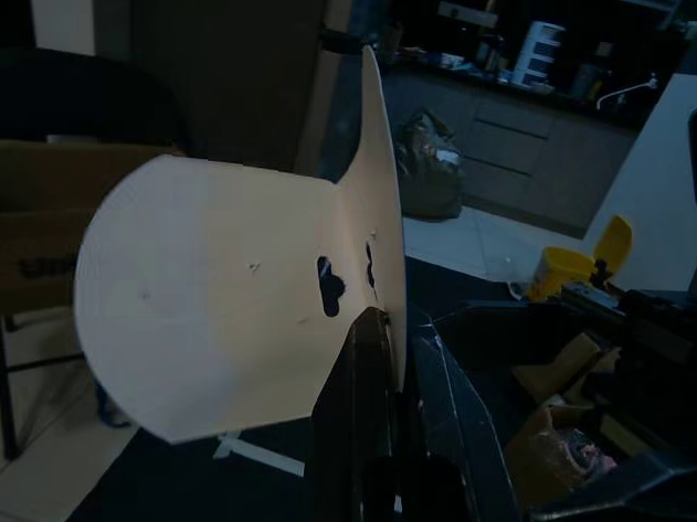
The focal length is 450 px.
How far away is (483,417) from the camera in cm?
6.8

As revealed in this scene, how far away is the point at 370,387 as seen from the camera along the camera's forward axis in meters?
0.073

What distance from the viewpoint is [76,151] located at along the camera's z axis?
885 mm

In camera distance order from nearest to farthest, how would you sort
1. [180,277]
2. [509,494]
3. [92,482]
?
[509,494], [180,277], [92,482]

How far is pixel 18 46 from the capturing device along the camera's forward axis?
0.891 metres

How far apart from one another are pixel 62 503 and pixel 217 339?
3.108ft

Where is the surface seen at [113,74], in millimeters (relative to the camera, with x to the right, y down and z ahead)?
(-506, -402, 969)

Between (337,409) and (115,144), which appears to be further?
(115,144)

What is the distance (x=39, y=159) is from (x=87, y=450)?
57.5 centimetres

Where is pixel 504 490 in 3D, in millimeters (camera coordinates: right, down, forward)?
(21, 31, 60)

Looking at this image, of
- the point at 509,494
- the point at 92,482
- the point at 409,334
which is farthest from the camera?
the point at 92,482

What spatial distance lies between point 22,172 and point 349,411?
1.020 metres

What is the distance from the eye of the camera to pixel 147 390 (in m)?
0.099

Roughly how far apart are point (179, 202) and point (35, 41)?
1.151m

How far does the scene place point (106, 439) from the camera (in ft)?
2.995

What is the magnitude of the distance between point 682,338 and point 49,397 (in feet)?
3.698

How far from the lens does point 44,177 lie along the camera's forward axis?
877mm

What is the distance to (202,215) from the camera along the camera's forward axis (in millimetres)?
117

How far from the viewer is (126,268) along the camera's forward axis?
0.105 m

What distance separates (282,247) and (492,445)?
3.14 inches

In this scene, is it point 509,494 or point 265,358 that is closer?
point 509,494

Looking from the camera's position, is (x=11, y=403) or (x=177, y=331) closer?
(x=177, y=331)

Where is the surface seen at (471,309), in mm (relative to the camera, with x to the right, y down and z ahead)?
(41, 16, 150)
